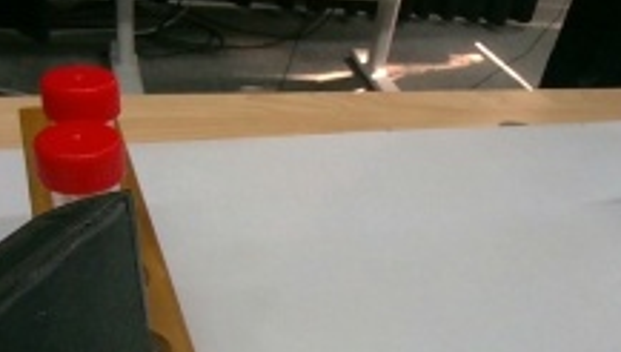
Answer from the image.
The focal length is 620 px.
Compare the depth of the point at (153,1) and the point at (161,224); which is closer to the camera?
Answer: point at (161,224)
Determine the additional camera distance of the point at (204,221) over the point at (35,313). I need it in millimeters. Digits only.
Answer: 282
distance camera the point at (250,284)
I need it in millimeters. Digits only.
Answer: 316
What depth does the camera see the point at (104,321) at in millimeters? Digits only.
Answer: 79
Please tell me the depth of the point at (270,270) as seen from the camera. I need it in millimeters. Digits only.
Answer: 326
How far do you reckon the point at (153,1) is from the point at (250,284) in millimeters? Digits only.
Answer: 2000
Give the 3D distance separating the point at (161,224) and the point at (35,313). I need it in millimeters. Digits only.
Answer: 281
